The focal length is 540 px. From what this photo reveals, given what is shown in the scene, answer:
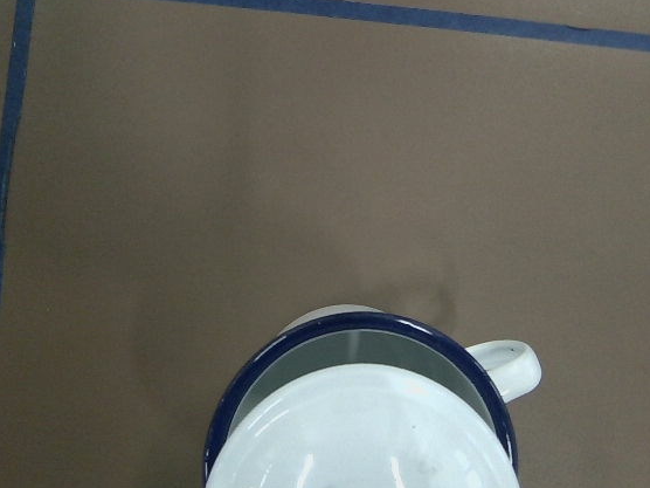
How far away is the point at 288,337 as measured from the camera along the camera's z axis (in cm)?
19.7

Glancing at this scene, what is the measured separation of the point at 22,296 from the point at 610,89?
33.8 cm

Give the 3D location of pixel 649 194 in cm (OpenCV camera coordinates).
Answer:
(17.9, -2.7, 29.7)

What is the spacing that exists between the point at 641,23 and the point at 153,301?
0.309 metres

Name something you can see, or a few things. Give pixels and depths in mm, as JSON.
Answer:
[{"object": "white round lid", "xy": [359, 446], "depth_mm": 161}]

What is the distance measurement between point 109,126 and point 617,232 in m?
0.282

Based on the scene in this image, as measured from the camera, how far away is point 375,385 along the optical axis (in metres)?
0.163

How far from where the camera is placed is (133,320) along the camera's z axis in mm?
290

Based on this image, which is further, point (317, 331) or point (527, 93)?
point (527, 93)

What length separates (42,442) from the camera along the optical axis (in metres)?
0.287

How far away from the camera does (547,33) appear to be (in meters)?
0.299

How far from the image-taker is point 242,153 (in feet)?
0.967

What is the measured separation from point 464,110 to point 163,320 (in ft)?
0.650

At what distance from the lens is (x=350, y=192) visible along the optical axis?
295 millimetres

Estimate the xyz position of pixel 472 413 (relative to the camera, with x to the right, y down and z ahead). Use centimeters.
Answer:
(4.6, 5.3, 16.8)

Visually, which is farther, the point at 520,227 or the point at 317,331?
the point at 520,227

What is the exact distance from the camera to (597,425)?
0.958 feet
